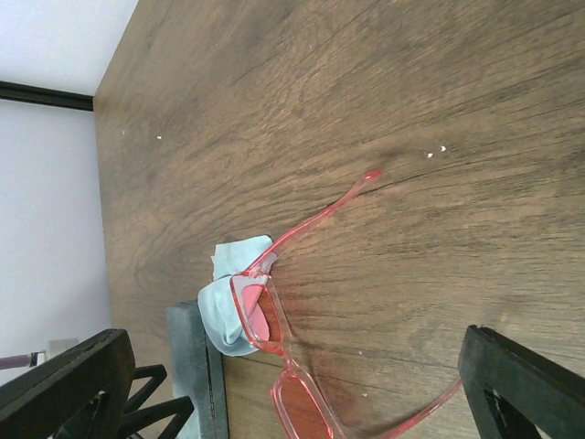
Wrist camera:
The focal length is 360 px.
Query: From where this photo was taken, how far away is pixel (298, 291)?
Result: It's roughly 28.2 centimeters from the lens.
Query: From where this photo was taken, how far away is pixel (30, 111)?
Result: It's roughly 79.1 centimeters from the lens.
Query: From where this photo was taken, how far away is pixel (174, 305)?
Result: It's roughly 39.9 centimeters from the lens.
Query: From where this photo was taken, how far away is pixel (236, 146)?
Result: It's roughly 34.5 centimeters from the lens.
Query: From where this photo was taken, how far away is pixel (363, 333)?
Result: It's roughly 23.3 centimeters from the lens.
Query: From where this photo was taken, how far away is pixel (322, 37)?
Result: It's roughly 25.1 centimeters from the lens.
